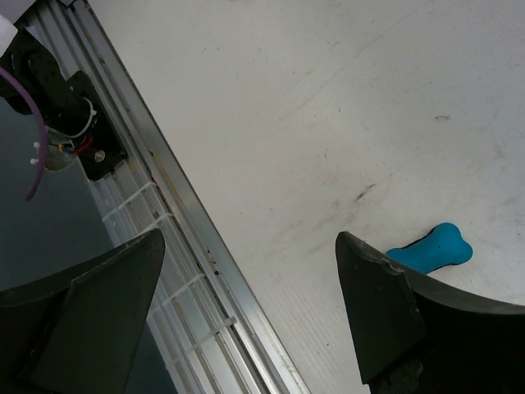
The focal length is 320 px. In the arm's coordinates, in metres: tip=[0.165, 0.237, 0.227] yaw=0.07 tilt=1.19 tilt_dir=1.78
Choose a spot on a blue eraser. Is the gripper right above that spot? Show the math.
Blue eraser: pixel (441, 248)
Where the gripper would land: (320, 269)
Offset right in the picture ≈ 0.114 m
Offset up in the picture ≈ 0.015 m
Picture right, in the arm's axes = (cos(yaw), sin(yaw)) = (cos(0.07), sin(0.07)) = (0.998, 0.070)
Picture up, in the arm's axes = (-sin(yaw), cos(yaw)) = (-0.070, 0.998)
Move = offset right · picture right + offset up · picture up = 0.114 · (0.998, 0.070) + 0.015 · (-0.070, 0.998) = (0.113, 0.023) m
Goal = tip + move = (0.165, 0.237) + (0.113, 0.023) = (0.278, 0.260) m
Length of the move = √(0.113² + 0.023²) = 0.115 m
Lined up (within 0.02 m)? 0.115 ≥ 0.02, so no
